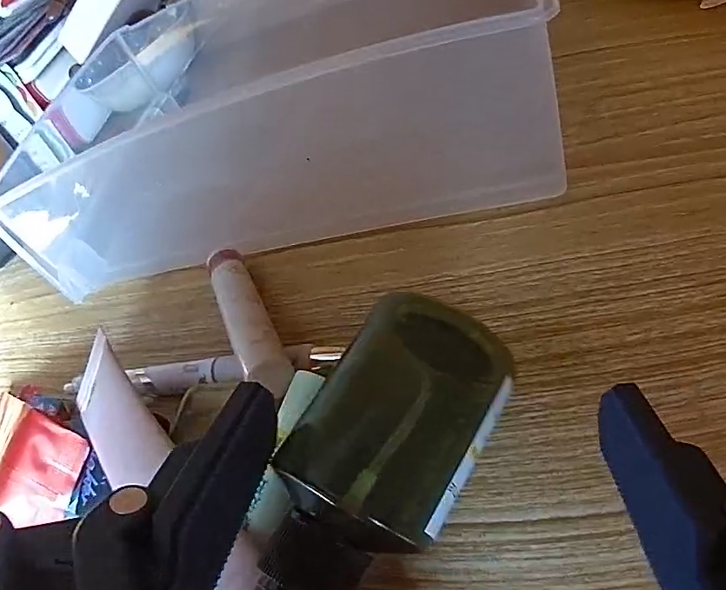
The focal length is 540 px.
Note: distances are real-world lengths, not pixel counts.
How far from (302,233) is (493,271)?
0.078m

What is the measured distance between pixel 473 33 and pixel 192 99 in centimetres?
26.4

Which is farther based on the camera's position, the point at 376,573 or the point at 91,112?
the point at 91,112

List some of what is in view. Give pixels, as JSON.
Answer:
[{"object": "dark green glass bottle", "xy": [393, 420]}]

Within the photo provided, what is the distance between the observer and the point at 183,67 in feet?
1.036

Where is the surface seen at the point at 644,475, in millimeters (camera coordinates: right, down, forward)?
(48, 33, 81)

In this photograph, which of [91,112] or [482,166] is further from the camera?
[91,112]

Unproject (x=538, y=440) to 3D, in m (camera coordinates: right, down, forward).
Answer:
(0.045, 0.039, 0.133)

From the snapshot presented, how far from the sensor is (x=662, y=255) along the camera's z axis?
5.79 inches

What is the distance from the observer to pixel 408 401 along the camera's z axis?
0.119 metres

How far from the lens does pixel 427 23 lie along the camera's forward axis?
27.2cm

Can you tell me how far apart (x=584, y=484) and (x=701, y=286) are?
0.225ft

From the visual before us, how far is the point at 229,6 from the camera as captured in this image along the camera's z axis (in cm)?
27.6

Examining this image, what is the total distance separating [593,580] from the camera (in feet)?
0.348

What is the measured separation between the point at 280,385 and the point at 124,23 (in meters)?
0.339

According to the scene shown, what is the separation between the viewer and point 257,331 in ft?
0.544

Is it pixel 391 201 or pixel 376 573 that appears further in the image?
pixel 391 201

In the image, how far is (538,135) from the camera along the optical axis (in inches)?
6.09
